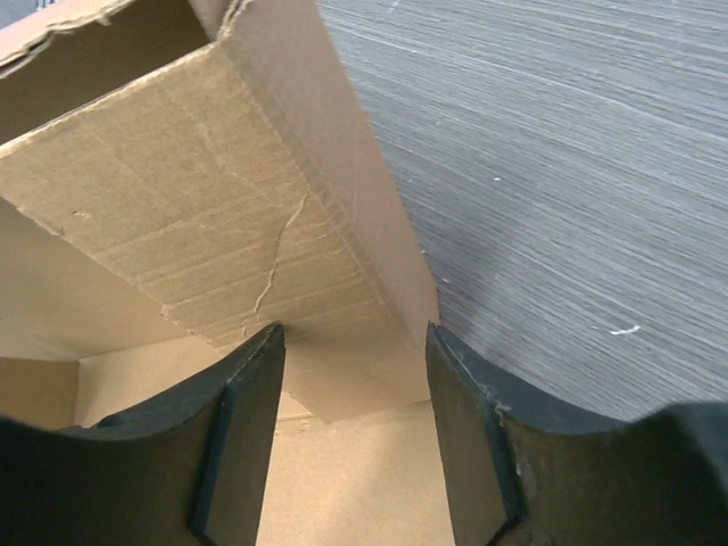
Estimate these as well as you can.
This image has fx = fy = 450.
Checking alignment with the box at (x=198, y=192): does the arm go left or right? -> Confirmed: left.
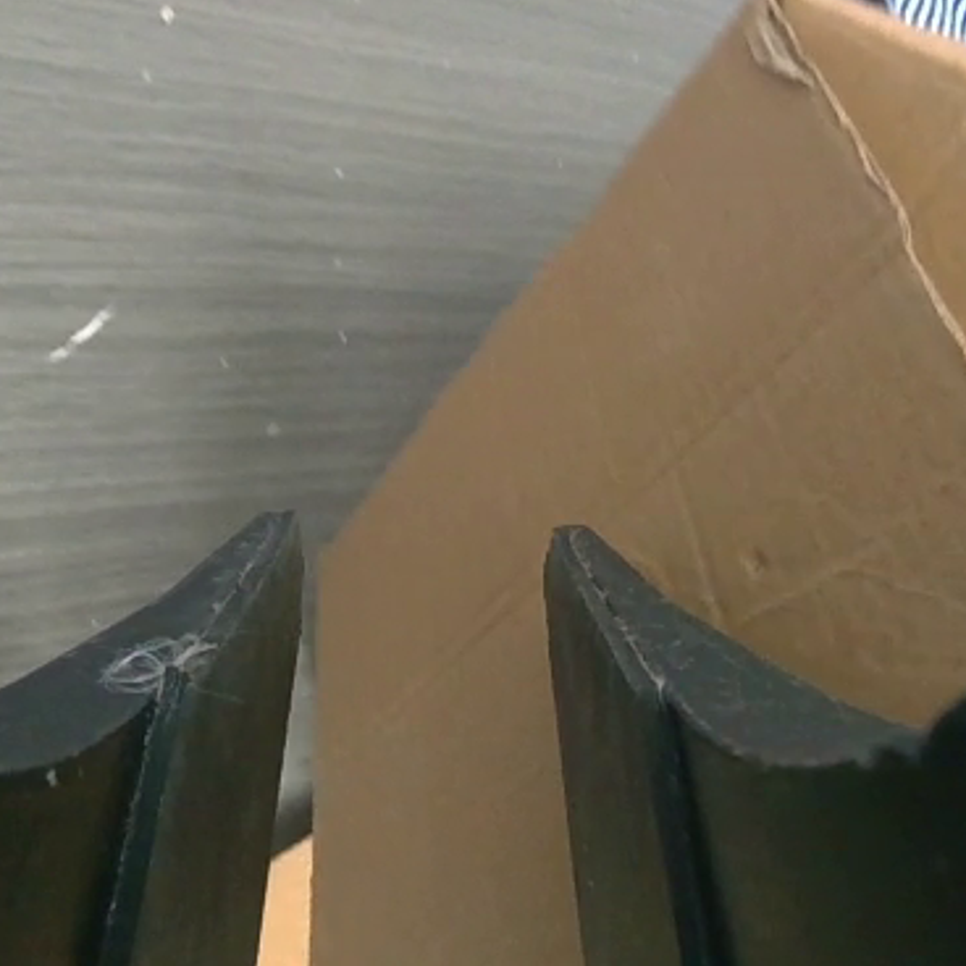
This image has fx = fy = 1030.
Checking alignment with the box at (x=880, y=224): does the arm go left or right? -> Confirmed: right.
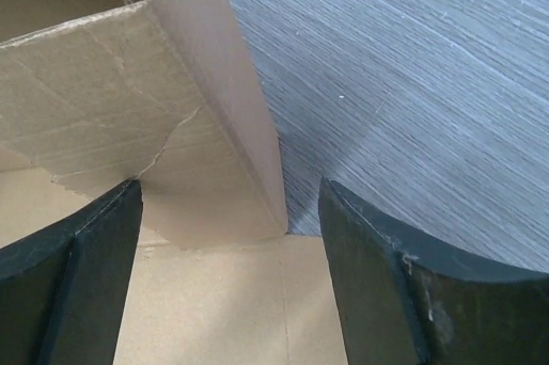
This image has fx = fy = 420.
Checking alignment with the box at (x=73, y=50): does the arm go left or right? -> Confirmed: left.
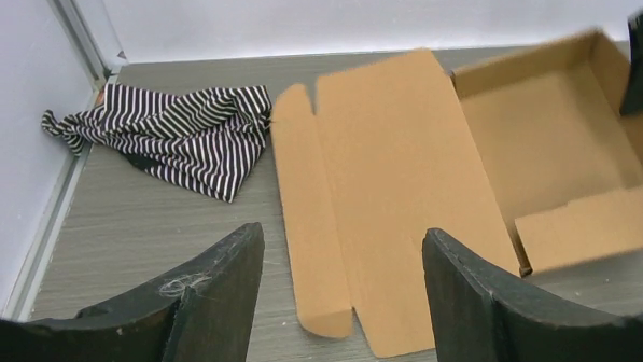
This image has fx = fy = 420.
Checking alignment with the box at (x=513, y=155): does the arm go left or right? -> Confirmed: right.
